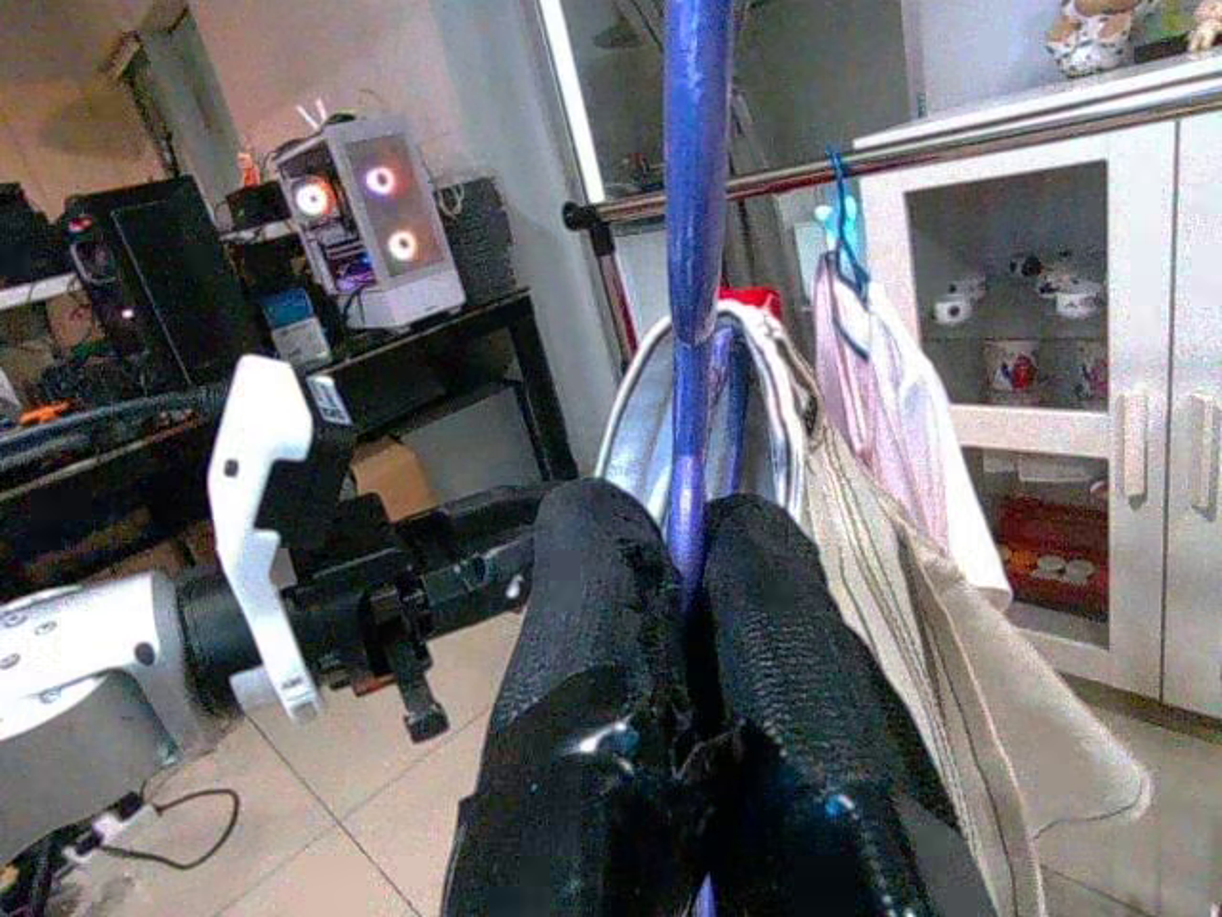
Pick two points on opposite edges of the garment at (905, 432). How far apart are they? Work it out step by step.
Real size ≈ 31.7 cm
Edge pixels: (814, 290), (1010, 595)
Size in the image = √((1010 − 814)² + (595 − 290)²) = 363 px
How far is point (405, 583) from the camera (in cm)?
25.0
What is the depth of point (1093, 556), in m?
1.104
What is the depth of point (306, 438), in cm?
20.5
